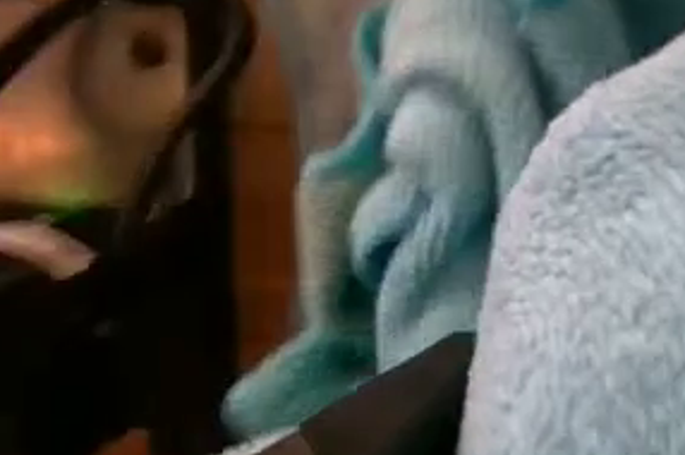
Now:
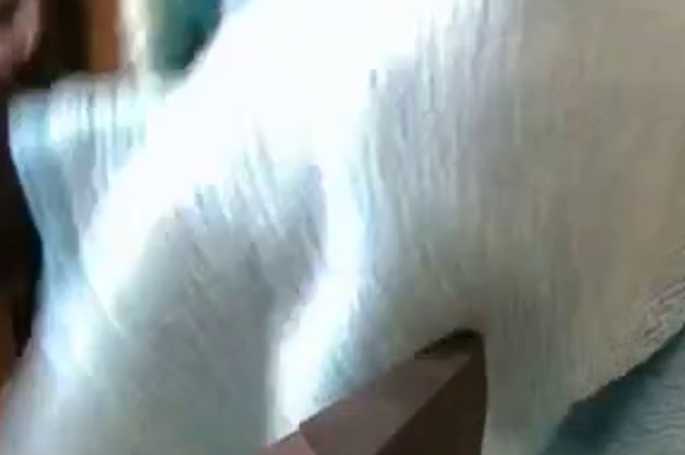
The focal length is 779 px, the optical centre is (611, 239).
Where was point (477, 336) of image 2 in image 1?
on the gripper
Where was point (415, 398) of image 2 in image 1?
on the gripper
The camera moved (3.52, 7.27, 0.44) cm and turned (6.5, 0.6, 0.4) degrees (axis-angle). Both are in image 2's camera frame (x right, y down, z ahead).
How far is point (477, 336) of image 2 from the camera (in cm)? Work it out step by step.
In image 1: it moves with the camera, so can't triangulate
Depth by eye ≈ 10.5 cm
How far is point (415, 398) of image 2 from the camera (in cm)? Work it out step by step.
In image 1: it moves with the camera, so can't triangulate
Depth by eye ≈ 8.2 cm
